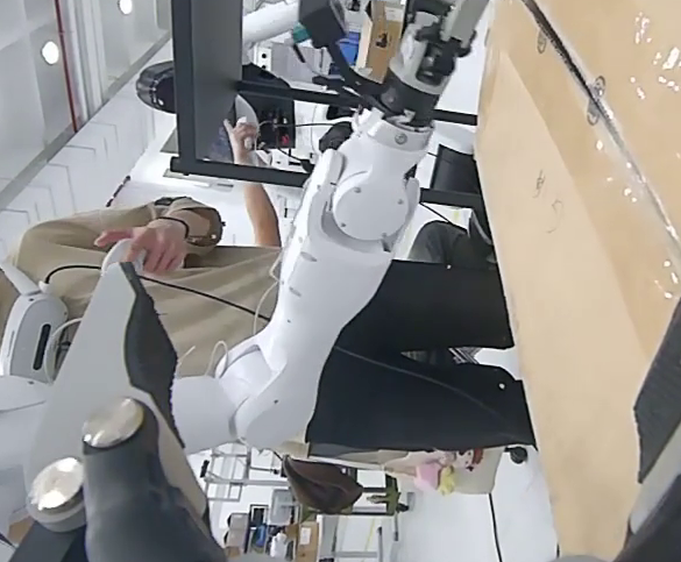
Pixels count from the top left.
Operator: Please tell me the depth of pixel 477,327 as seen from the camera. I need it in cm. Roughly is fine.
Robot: 95 cm.
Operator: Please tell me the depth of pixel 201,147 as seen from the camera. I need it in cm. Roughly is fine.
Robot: 85 cm.
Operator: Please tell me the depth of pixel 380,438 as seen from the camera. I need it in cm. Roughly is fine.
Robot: 91 cm.
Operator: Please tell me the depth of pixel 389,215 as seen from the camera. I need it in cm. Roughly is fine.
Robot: 58 cm.
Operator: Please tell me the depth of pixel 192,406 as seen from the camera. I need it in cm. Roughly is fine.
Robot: 72 cm.
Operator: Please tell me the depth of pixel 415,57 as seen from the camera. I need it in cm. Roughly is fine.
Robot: 47 cm.
